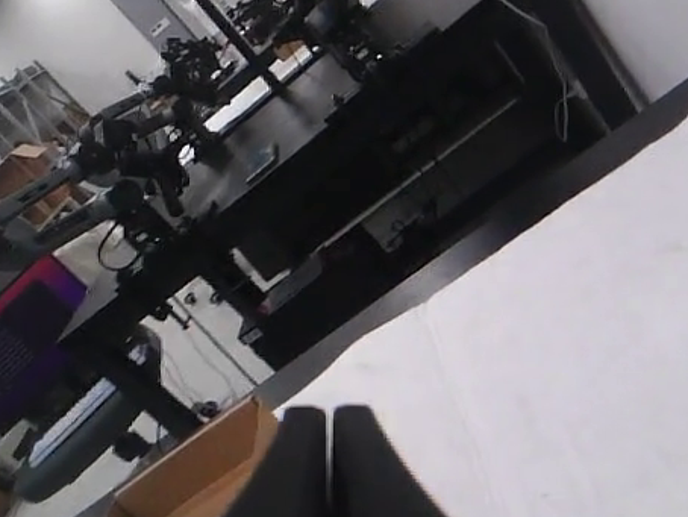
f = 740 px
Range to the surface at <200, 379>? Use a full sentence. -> In this image, the depth of the surface at <200, 379> is roughly 2.45 m.
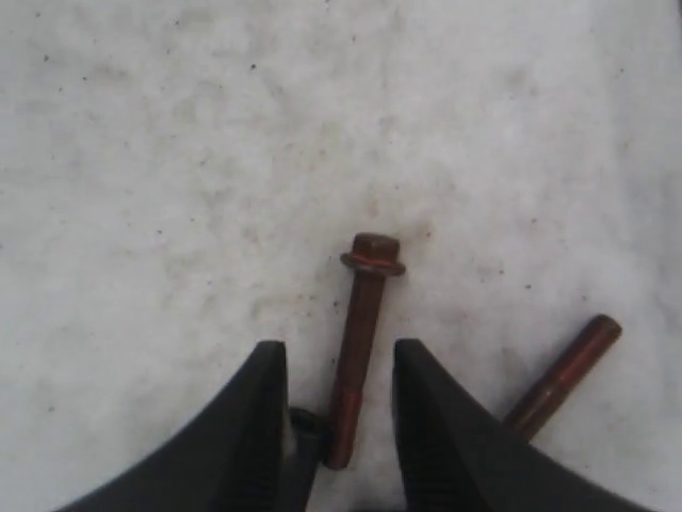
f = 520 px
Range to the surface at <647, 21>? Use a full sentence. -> In this image, the depth of the surface at <647, 21> is roughly 0.17 m.
